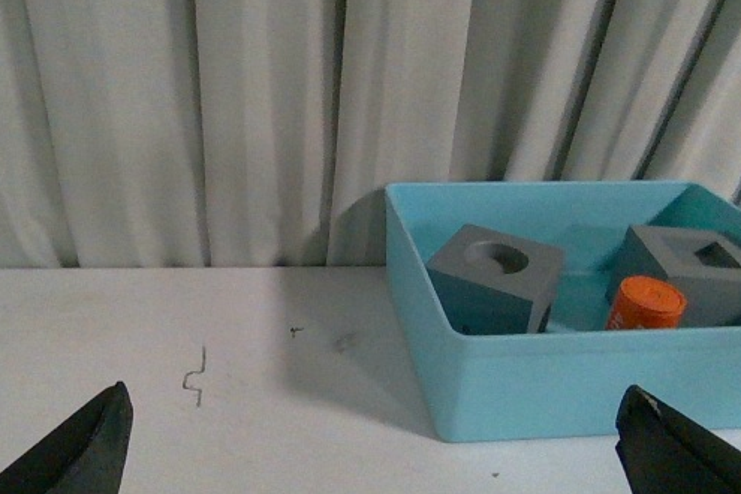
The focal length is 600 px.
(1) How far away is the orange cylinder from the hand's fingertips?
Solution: 41.6 centimeters
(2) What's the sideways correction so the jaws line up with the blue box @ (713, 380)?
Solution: 26.8 centimeters right
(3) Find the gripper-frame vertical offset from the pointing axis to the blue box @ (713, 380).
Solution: 20.0 centimeters down
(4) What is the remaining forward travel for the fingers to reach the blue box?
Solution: 23.3 centimeters
